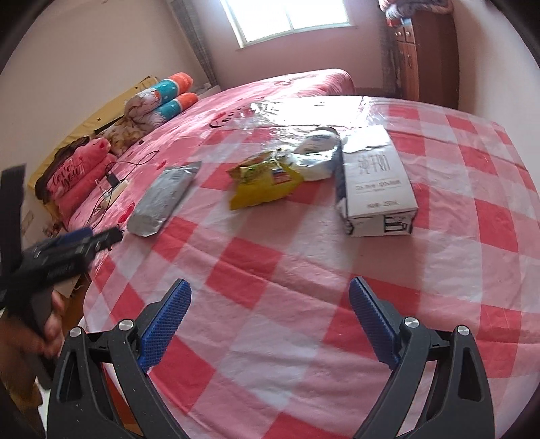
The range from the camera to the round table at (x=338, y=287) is 5.5 in.
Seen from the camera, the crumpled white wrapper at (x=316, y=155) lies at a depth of 8.6 in.
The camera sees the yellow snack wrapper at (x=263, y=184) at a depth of 7.9 in.
